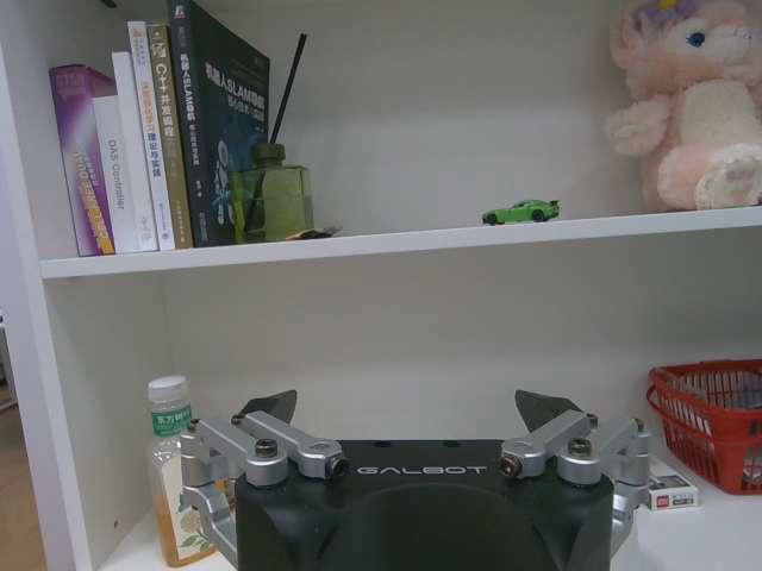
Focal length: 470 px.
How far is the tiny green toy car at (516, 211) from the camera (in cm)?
48.9
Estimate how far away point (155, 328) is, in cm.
68.1
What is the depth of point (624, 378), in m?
0.713
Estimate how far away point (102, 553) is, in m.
0.530
